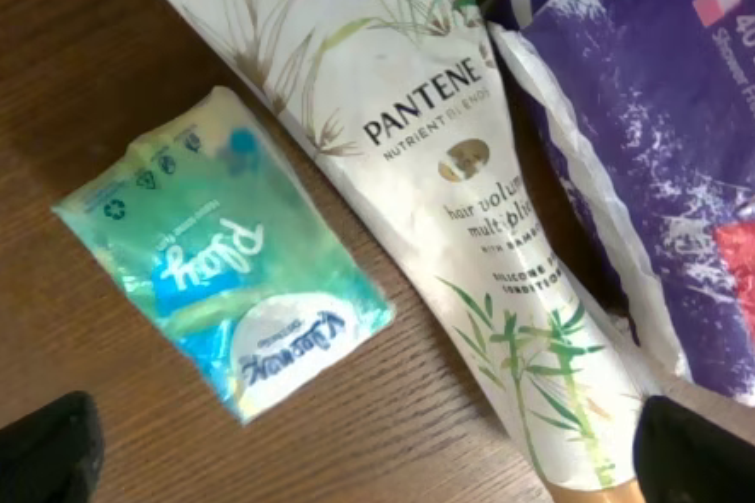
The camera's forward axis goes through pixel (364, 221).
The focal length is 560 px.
Q: How many m is the white Pantene tube from the camera along each axis? The axes are x right, y down, z forward; give signed x, y, z.
A: (-0.009, -0.053, 0.133)
Q: What is the camera-relative position of the teal tissue packet, in m, with the axes x right, y down, z forward?
A: (-0.040, 0.000, 0.132)
